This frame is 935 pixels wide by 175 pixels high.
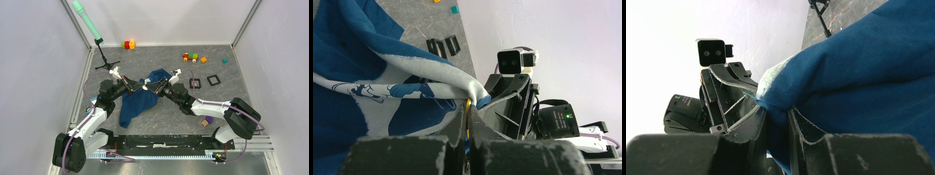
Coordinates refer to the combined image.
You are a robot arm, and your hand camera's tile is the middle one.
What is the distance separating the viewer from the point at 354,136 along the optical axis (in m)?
0.235

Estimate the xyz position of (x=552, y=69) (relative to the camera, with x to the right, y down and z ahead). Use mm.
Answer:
(385, -87, 731)

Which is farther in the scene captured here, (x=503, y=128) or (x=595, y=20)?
(x=595, y=20)

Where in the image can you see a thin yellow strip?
[468,103]

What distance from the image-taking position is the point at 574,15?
0.665 metres

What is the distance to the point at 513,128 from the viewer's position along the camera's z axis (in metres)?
0.204

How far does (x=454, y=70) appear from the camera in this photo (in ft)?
0.526

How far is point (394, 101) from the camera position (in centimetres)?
22.8

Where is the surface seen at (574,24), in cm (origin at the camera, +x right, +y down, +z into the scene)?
(45.0, -27.4, 66.9)

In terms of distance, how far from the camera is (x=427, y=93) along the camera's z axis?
0.538ft

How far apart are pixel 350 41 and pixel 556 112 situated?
35.6cm

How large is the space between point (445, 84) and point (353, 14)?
191mm

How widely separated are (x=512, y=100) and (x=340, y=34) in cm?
28.4

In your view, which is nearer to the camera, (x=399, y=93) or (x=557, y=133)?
(x=399, y=93)

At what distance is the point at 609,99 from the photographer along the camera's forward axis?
2.238 ft

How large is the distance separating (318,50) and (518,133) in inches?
11.98

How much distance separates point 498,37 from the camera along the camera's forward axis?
783mm

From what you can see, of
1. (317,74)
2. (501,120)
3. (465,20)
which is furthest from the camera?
(465,20)
